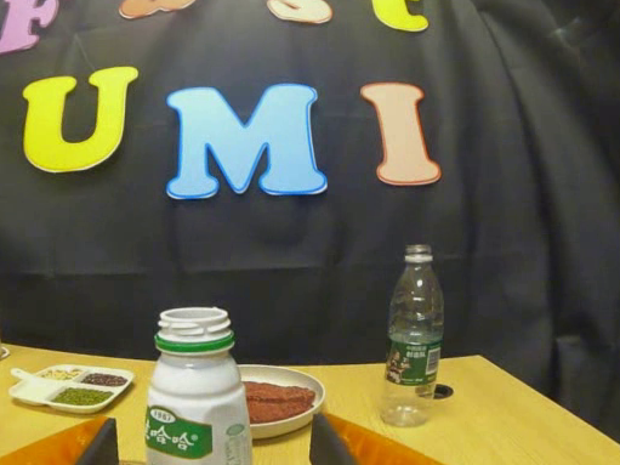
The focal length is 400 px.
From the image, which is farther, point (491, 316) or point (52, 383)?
point (491, 316)

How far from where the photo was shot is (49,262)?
78.0cm

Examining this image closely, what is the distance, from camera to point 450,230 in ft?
2.908

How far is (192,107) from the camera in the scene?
847 mm

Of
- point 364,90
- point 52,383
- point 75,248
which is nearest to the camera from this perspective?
point 52,383

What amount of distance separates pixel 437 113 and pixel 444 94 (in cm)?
7.5

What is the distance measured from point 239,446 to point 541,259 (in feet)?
2.929

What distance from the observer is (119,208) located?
807mm

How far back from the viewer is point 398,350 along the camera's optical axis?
41.1 centimetres

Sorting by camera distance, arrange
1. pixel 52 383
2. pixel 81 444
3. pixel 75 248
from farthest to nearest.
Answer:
pixel 75 248, pixel 52 383, pixel 81 444

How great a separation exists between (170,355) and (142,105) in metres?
0.856

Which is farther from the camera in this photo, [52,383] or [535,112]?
[535,112]

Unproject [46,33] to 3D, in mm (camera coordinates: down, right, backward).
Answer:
(-725, -730, -861)

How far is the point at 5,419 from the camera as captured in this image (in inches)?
12.24

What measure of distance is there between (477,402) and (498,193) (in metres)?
0.604

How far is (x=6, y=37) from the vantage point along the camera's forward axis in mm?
848

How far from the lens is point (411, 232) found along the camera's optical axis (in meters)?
0.880

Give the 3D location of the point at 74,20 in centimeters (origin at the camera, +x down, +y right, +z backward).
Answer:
(-75.7, -63.7, -87.0)

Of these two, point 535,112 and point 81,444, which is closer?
point 81,444

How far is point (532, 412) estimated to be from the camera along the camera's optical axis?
39.7cm

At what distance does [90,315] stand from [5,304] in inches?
10.24

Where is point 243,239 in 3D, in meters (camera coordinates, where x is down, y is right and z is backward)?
(0.017, -0.139, -0.824)

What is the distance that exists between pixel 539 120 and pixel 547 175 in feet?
0.552
